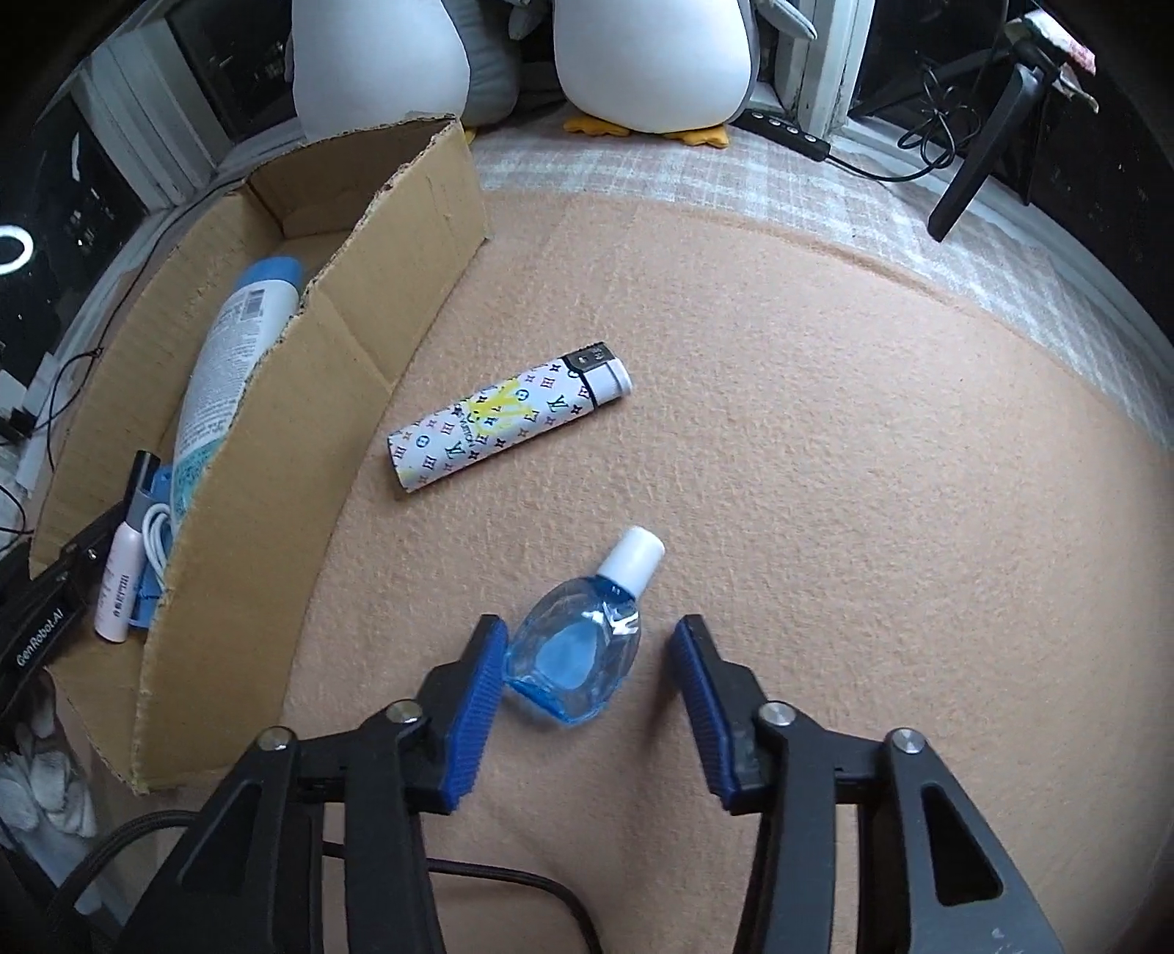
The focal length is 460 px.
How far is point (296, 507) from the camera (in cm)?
11.5
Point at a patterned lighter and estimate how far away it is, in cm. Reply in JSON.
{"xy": [508, 424], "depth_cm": 13.8}
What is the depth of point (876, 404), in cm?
14.4
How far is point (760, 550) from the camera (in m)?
0.131
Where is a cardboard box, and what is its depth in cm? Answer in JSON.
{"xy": [242, 529], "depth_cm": 9.4}
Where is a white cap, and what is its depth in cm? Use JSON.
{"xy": [632, 561], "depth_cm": 12.1}
